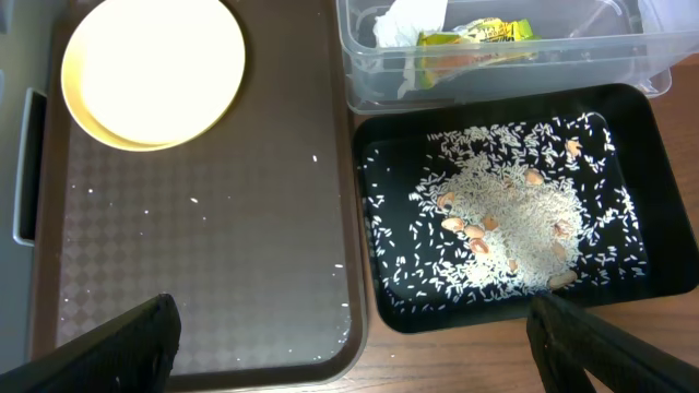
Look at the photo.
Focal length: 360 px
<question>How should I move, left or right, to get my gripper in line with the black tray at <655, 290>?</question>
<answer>right</answer>
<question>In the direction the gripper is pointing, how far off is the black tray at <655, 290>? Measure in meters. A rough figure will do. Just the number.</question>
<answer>0.17</answer>
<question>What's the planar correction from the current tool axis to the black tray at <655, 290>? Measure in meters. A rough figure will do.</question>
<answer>right 0.27; down 0.13</answer>
